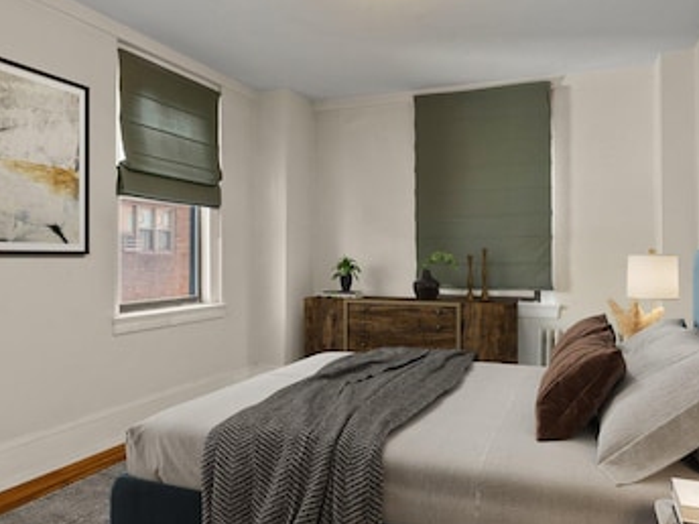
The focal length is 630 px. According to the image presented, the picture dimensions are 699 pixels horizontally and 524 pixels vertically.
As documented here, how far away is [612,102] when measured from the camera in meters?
4.74

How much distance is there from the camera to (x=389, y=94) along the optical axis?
5.34 meters

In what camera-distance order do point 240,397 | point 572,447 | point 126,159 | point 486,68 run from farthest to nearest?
point 486,68 → point 126,159 → point 240,397 → point 572,447

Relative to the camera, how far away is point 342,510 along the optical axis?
1909mm

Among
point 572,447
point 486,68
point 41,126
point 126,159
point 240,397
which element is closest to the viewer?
point 572,447

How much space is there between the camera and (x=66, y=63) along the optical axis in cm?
333

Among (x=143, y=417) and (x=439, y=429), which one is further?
(x=143, y=417)

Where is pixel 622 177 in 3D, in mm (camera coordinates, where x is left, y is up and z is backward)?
(-2031, 633, -4757)

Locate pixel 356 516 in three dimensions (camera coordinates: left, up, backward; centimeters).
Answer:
(-2, -76, -189)

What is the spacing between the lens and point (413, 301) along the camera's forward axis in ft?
15.8

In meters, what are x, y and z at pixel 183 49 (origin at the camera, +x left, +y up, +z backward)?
(1.13, 1.44, -4.15)

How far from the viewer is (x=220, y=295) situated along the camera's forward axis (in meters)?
4.82

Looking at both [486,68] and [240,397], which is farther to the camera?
[486,68]

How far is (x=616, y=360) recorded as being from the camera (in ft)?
6.85

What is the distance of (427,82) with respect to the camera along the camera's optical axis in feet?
16.3

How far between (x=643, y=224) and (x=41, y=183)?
4.07 meters

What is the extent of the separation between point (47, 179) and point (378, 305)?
8.47 feet

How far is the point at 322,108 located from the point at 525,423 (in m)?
3.95

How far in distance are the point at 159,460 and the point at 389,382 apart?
981mm

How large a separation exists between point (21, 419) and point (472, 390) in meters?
2.23

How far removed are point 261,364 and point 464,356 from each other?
231cm

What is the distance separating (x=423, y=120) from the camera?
5195 millimetres

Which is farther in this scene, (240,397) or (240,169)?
(240,169)
